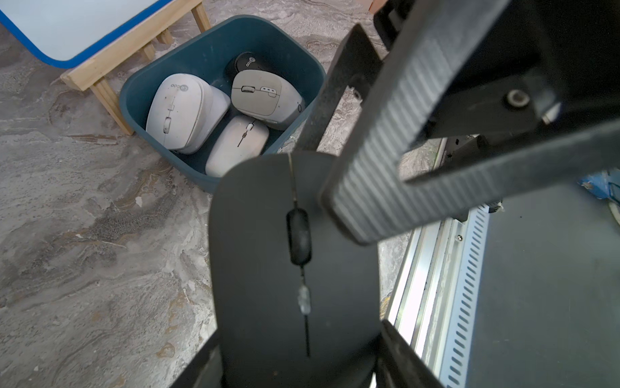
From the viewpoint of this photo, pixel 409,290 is 32 centimetres away.
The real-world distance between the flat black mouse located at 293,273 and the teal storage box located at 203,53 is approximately 34 centimetres.
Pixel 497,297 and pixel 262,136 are 42 centimetres apart.
